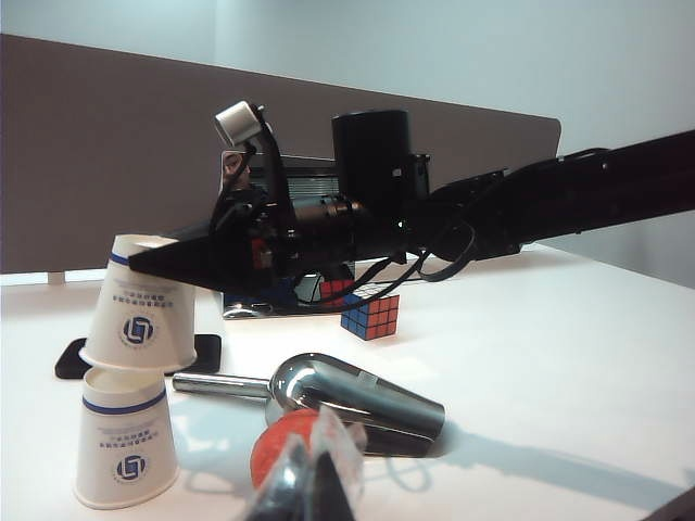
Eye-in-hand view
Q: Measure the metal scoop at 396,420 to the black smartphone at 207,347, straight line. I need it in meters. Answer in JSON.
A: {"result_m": 0.248}
